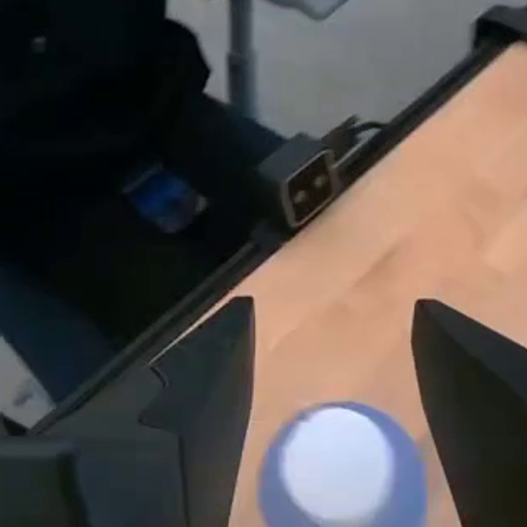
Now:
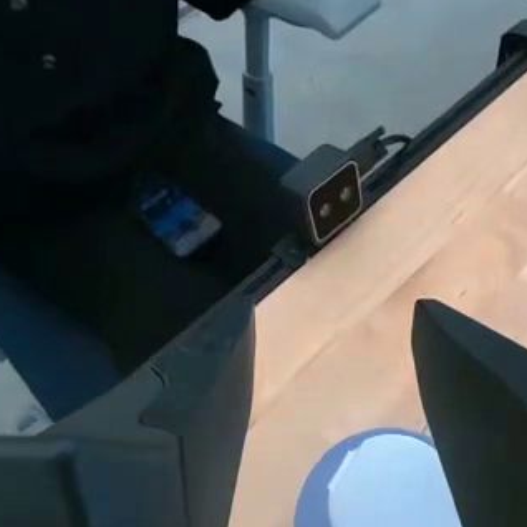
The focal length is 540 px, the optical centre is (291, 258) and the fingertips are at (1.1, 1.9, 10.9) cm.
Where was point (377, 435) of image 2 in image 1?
[328, 408]
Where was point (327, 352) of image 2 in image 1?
[303, 328]
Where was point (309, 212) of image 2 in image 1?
[285, 198]
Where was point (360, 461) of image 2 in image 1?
[313, 432]
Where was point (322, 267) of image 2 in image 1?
[298, 250]
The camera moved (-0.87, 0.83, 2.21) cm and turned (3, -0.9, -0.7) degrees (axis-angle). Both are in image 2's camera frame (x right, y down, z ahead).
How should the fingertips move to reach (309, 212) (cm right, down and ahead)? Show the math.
In image 1: (285, 198)
Lens distortion: small
With the camera's turn undone = (285, 198) rotated by (-3, 0.9, 0.7) degrees = (294, 226)
Parallax in x = 294 - 309 = -15 px
Pixels from centre = 294 - 291 = 3 px
Depth = (focal length * move right - pixels from centre * move ahead) / parallax = (540 * (-0.87) - 3 * 2.21) / (-15) = (-469.8 - 6.63) / (-15) = -476.43 / (-15) = 31.8 cm
Right of the camera = (x - centre x) * depth / focal length = (309 - 291) * 31.8 / 540 = 1.1 cm
Down from the camera = (y - centre y) * depth / focal length = (212 - 258) * 31.8 / 540 = -2.7 cm
From the fingertips = (right, down, depth) - fingertips = (1.1, -2.7, 31.8) - (1.1, 1.9, 10.9) = (0.0, -4.6, 20.9) cm
If I closed now, would that point be between the fingertips? no
